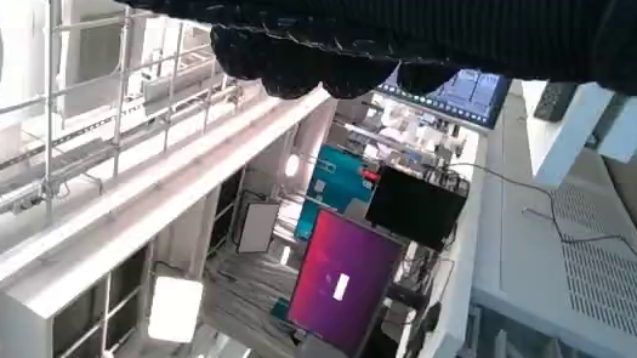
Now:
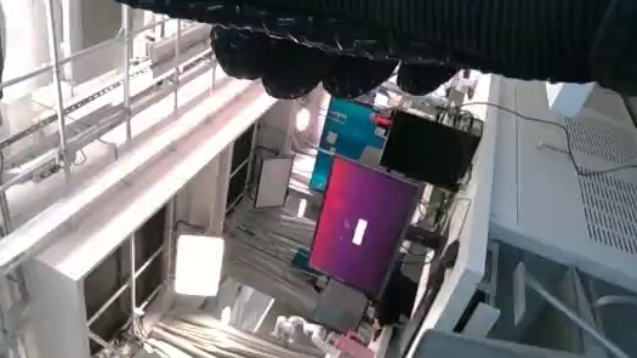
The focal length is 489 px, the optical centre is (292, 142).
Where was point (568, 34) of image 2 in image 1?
on the gripper
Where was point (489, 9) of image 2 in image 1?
on the gripper
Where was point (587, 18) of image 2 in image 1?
on the gripper
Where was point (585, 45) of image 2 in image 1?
on the gripper
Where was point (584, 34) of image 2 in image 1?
on the gripper
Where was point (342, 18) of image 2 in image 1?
on the gripper
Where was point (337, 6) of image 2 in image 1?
on the gripper
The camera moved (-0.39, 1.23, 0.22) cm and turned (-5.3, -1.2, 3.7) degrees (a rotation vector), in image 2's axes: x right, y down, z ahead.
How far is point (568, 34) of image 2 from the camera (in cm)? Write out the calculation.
Same point in image 1: it moves with the camera, so can't triangulate
Depth: about 5.7 cm
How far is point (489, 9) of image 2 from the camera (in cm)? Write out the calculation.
Same point in image 1: it moves with the camera, so can't triangulate
Depth: about 5.9 cm
